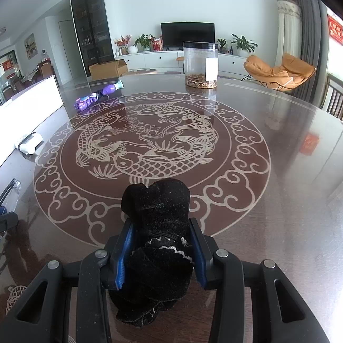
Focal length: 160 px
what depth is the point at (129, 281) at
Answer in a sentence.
The point at (129, 281) appears at a camera distance of 76 mm.
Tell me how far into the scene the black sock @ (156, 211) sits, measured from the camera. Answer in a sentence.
The range from the camera to the black sock @ (156, 211) is 99 mm.
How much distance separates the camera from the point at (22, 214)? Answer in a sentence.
Relative to the camera, the point at (22, 214) sits at a depth of 135 mm.
